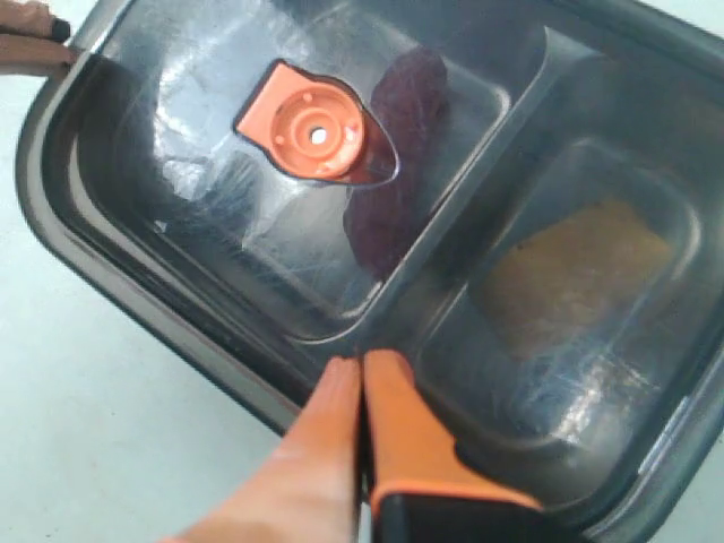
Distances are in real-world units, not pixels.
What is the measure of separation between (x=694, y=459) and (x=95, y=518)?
22.8 cm

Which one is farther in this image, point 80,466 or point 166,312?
point 80,466

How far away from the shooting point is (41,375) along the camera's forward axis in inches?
10.13

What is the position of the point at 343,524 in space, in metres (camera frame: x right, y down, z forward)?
(-0.002, 0.031, 0.062)

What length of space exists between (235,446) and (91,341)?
8.4cm

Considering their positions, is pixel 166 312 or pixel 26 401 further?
pixel 26 401

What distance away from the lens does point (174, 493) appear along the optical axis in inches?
9.22

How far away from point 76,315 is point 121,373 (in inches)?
1.44

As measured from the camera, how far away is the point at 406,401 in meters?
0.095

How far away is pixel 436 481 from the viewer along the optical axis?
72mm

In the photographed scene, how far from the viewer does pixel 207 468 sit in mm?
233

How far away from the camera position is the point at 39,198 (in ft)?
0.614

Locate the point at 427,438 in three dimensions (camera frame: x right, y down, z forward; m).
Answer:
(0.010, 0.028, 0.083)

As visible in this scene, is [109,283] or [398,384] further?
[109,283]

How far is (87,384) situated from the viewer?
25.2cm

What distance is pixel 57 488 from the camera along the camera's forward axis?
0.804 ft

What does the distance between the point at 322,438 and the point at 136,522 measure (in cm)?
19.5
